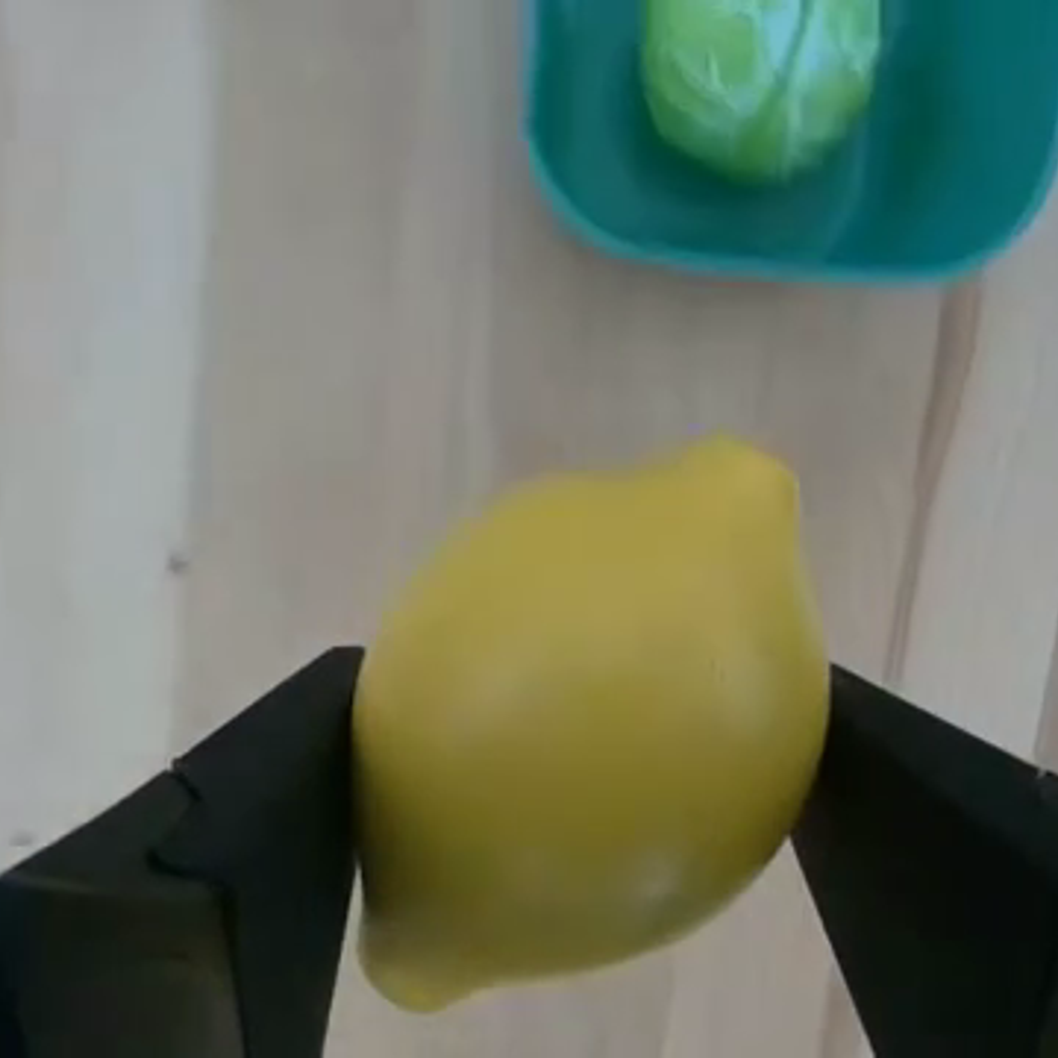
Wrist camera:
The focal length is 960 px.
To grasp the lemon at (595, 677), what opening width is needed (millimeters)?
44 mm.
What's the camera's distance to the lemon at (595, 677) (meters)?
0.077 m.
